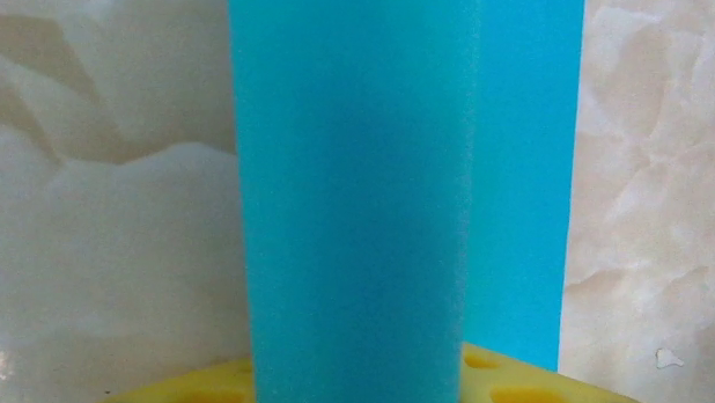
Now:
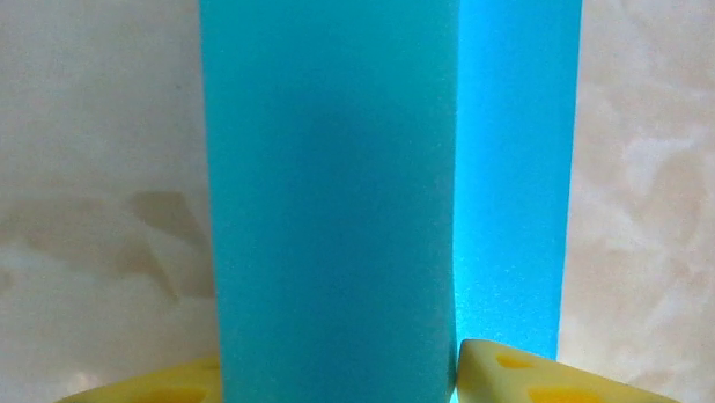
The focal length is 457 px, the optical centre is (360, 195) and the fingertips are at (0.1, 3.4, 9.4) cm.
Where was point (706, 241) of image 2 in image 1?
[668, 130]
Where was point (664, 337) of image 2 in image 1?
[624, 232]
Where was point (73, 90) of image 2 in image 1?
out of view
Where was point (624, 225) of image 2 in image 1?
[589, 108]
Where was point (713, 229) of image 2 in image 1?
[675, 117]
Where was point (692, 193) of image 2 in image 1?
[657, 75]
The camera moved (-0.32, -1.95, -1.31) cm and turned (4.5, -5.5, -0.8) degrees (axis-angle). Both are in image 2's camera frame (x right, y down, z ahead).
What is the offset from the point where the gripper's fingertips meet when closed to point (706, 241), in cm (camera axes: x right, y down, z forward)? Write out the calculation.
In image 1: (668, 130)
Lens distortion: small
Corrected for the turn = (668, 130) rotated by (-4.5, 5.5, 0.8) degrees = (734, 168)
Shift in y = 168 - 241 = -73 px
Pixels from centre = 168 - 195 = -27 px
Depth = (focal length · move down - pixels from centre · move ahead) / shift = (457 · (-1.95) - (-27) · (-1.31)) / (-73) = (-891.15 - 35.37) / (-73) = -926.52 / (-73) = 12.7 cm
Right of the camera ≈ 9.8 cm
Down from the camera ≈ 1.3 cm
Offset = (right, down, depth) - fingertips = (9.8, 1.3, 12.7) - (0.1, 3.4, 9.4) = (9.7, -2.1, 3.3) cm
If I closed now, would that point be between the fingertips? no
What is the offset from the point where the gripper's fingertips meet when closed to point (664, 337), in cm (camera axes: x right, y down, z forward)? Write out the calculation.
In image 1: (624, 232)
Lens distortion: small
Corrected for the turn = (624, 232) rotated by (-4.5, 5.5, 0.8) degrees = (688, 276)
Shift in y = 276 - 337 = -61 px
Pixels from centre = 276 - 195 = 81 px
Depth = (focal length · move down - pixels from centre · move ahead) / shift = (457 · (-1.95) - 81 · (-1.31)) / (-61) = (-891.15 - (-106.11)) / (-61) = -785.04 / (-61) = 12.9 cm
Right of the camera ≈ 8.7 cm
Down from the camera ≈ 4.1 cm
Offset = (right, down, depth) - fingertips = (8.7, 4.1, 12.9) - (0.1, 3.4, 9.4) = (8.6, 0.7, 3.5) cm
If I closed now, would that point be between the fingertips? no
